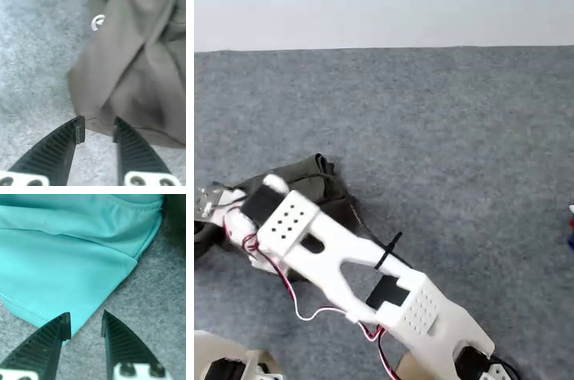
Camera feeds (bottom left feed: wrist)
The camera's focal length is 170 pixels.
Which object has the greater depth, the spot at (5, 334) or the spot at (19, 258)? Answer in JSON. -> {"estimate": "spot at (5, 334)"}
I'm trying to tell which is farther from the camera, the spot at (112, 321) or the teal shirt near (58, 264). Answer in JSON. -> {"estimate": "teal shirt near (58, 264)"}
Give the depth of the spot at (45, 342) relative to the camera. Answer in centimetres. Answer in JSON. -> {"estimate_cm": 9.6}
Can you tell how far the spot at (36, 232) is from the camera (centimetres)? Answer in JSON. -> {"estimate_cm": 13.3}
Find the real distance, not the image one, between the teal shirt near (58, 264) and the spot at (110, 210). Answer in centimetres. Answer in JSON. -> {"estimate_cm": 5.8}
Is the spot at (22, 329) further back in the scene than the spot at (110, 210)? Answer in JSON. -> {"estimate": true}
